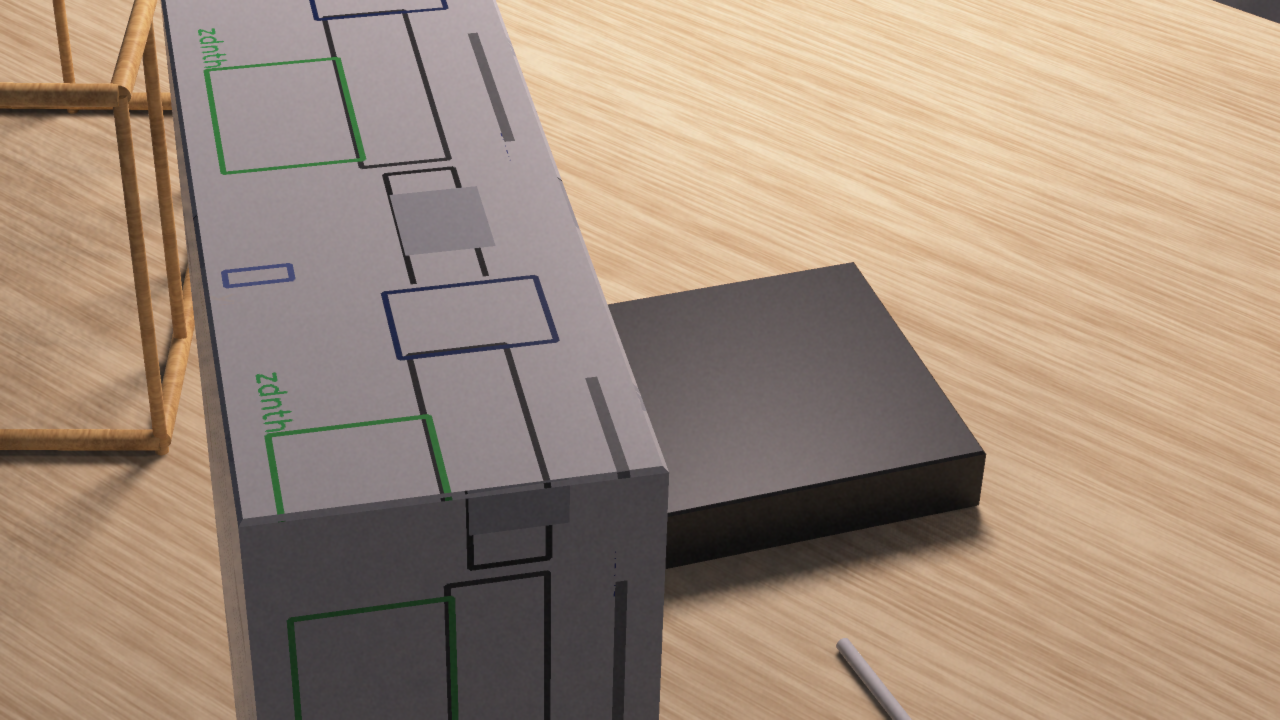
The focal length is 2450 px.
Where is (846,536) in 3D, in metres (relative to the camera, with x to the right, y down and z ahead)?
(0.058, 0.049, 0.685)

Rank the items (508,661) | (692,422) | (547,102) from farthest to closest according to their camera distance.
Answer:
(547,102) > (692,422) > (508,661)

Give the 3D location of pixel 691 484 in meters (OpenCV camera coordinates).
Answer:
(0.014, 0.034, 0.670)

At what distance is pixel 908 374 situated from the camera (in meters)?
0.712

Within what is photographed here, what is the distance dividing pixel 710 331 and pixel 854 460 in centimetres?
7.1

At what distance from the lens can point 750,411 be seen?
2.284ft

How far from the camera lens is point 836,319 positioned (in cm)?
73.3

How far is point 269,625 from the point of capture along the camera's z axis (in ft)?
1.172

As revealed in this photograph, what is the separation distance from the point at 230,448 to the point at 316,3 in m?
0.133

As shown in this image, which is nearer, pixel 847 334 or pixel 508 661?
pixel 508 661

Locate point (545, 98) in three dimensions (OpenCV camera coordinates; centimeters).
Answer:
(-3.4, -9.3, 86.9)

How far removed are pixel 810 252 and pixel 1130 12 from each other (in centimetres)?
21.1

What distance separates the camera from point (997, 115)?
0.868 metres

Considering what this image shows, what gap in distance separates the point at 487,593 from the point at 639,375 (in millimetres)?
347

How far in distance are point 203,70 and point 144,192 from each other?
382 millimetres

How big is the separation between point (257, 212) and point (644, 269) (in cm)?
38.5

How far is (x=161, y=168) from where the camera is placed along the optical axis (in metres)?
0.702

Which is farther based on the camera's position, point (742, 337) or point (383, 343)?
point (742, 337)

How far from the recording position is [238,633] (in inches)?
17.15

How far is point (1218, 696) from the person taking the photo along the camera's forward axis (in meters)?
0.638

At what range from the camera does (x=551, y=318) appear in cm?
38.5

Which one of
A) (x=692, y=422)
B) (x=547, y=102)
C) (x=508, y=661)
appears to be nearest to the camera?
(x=508, y=661)
